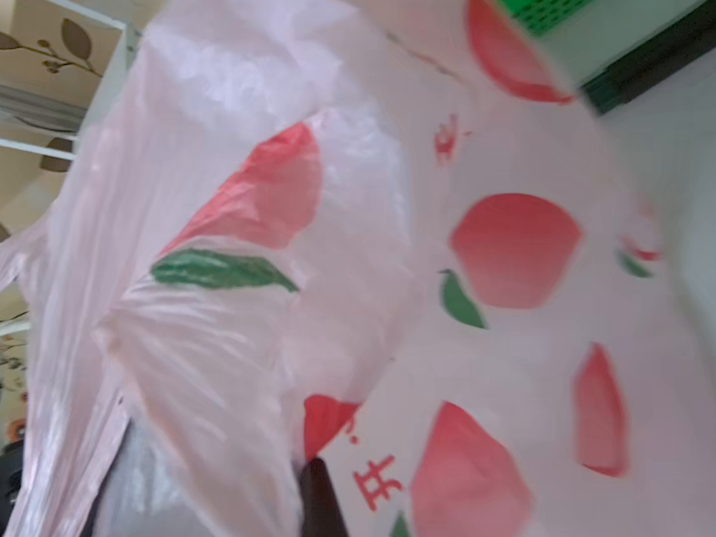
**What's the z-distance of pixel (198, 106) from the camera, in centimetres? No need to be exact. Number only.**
13

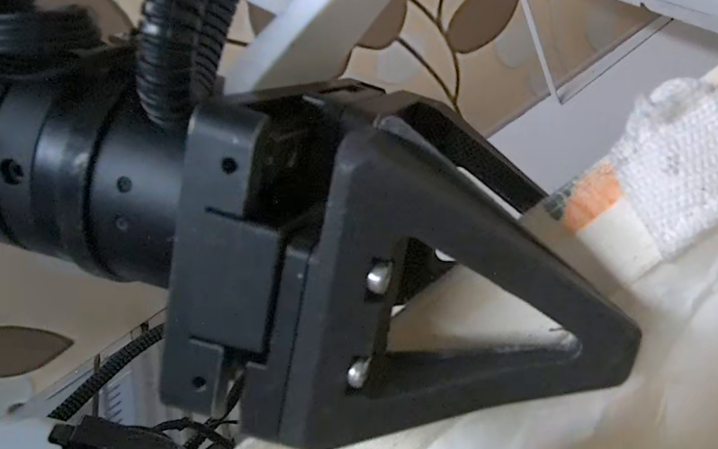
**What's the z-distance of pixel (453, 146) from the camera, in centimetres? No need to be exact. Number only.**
20

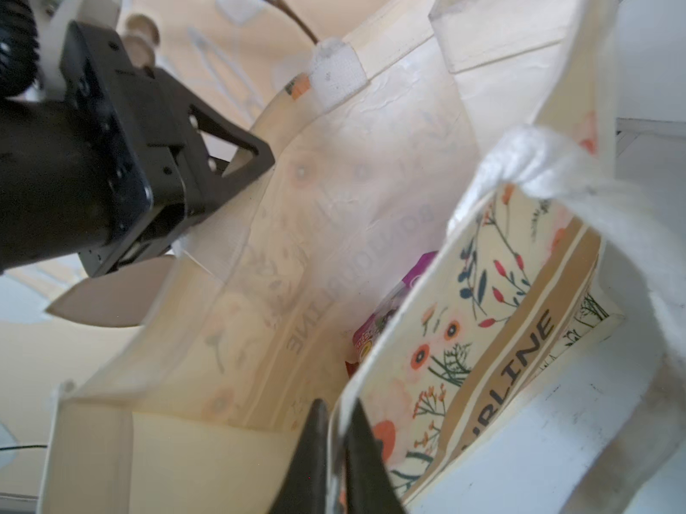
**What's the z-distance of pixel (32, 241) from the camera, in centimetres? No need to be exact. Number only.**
10

